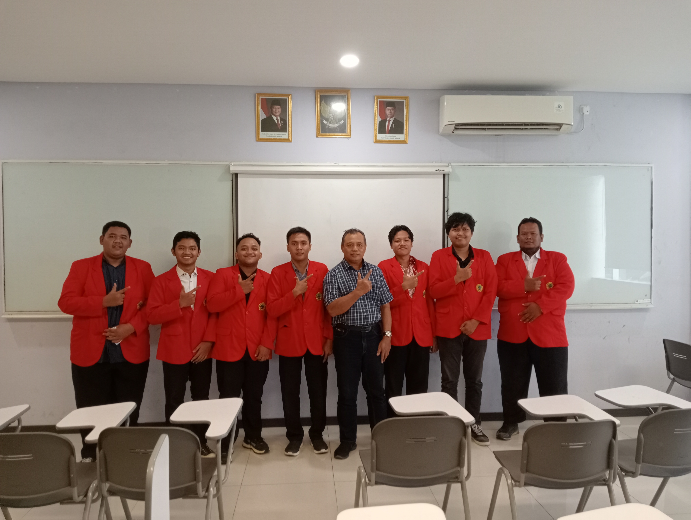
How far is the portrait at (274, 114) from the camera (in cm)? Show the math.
Edge pixels: (274, 93), (274, 141)
Real size ≈ 39.9 cm
Size in the image = 141 - 93 = 48 px
Focal length ≈ 560 px
Distance = focal length × real size / size in the image = 560 × 39.9 / 48 = 465.5 cm
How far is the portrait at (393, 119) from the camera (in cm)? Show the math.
Edge pixels: (391, 96), (391, 143)
Real size ≈ 39.9 cm
Size in the image = 143 - 96 = 47 px
Distance = focal length × real size / size in the image = 560 × 39.9 / 47 = 475.4 cm
